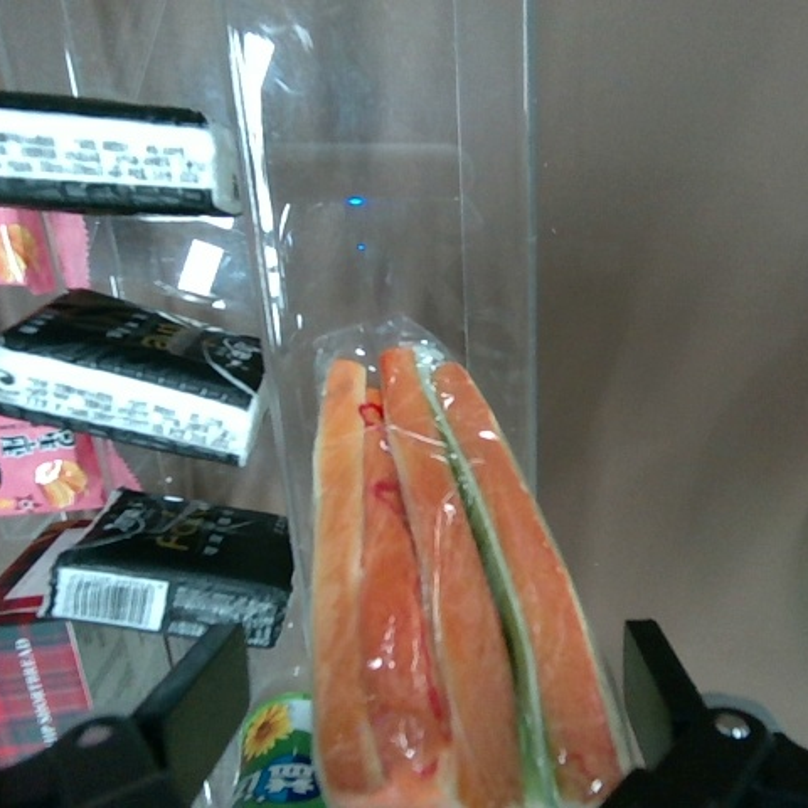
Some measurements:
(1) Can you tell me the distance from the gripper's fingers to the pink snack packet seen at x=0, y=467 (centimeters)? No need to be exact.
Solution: 22cm, roughly.
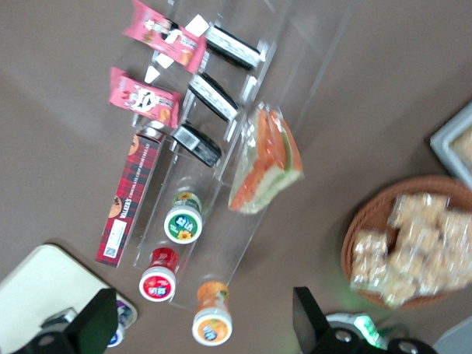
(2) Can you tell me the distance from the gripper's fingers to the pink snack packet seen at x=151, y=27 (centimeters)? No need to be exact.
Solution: 42cm, roughly.
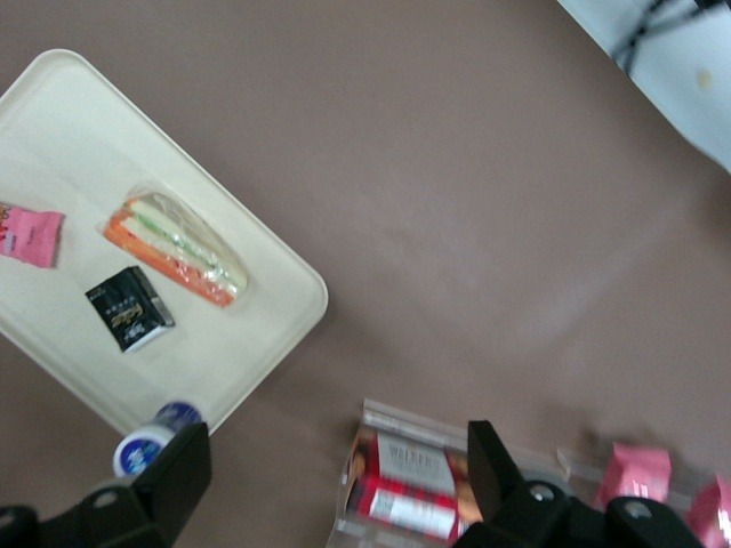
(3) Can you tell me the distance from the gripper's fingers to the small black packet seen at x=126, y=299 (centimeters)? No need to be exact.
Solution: 37cm, roughly.
